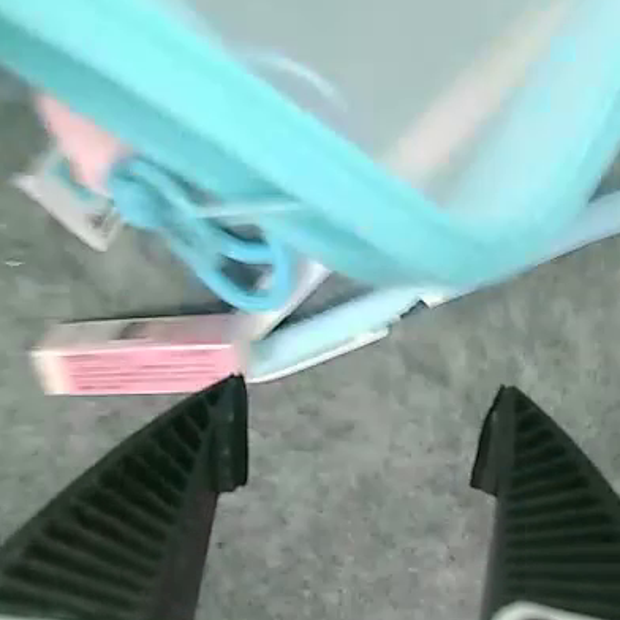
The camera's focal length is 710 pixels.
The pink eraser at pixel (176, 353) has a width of 2.2 cm.
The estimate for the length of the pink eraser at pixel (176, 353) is 6.7 cm.
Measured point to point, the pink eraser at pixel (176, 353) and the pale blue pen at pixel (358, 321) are 5.3 cm apart.
